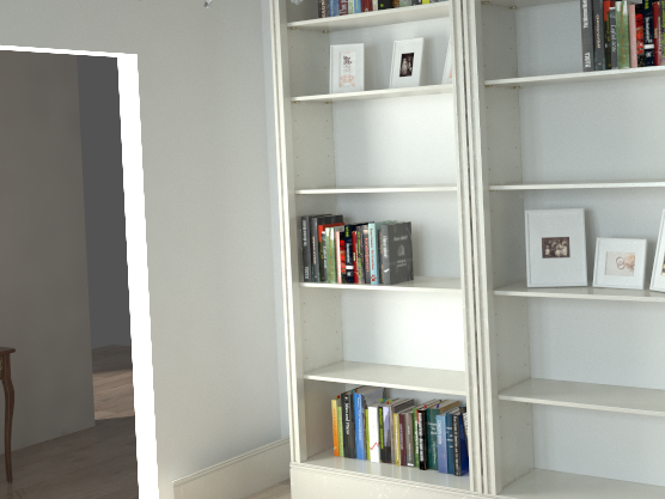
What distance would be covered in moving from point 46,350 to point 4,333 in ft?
0.99

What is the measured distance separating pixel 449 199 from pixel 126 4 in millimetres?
1600

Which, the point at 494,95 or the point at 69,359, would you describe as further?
the point at 69,359

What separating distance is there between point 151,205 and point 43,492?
1598 mm

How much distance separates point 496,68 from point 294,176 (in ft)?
3.47

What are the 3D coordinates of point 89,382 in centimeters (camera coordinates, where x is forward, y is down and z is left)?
(641, 78, 143)

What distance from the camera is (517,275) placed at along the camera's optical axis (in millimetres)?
4328

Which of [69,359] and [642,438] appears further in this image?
[69,359]

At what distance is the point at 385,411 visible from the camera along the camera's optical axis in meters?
4.63

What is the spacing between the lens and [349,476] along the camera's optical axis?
4572 millimetres

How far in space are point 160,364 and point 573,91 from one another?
2.09m

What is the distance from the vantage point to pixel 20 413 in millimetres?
6045

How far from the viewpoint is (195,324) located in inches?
189

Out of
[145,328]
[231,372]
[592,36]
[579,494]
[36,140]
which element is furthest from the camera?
[36,140]

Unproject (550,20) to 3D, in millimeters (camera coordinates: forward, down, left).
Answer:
(4205, -924, -884)

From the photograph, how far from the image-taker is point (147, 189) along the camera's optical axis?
15.0ft

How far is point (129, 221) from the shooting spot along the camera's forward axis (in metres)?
4.61

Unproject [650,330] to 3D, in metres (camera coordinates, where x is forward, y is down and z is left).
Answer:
(4.09, 0.32, -1.23)

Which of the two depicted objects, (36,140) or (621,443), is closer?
(621,443)

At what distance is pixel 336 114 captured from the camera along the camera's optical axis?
16.1ft

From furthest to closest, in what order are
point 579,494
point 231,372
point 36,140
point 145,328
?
point 36,140
point 231,372
point 145,328
point 579,494

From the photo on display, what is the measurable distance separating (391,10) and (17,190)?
106 inches

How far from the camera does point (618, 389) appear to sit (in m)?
4.13
